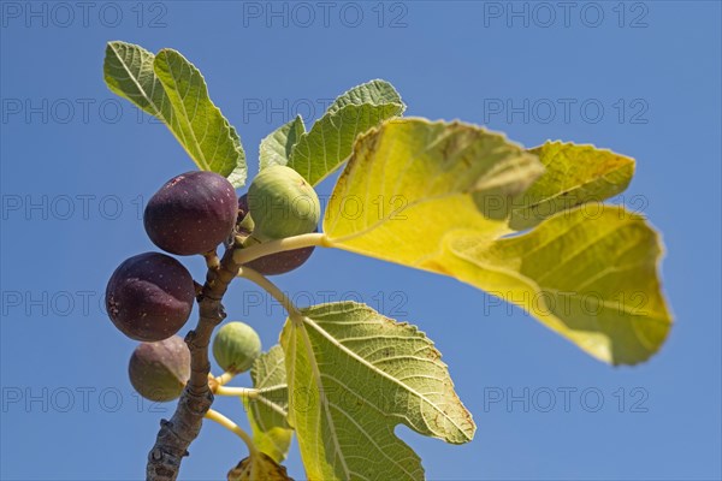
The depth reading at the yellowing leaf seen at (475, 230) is 0.459m.
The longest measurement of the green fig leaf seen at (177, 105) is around 0.094m.
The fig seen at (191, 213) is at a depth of 0.509m.
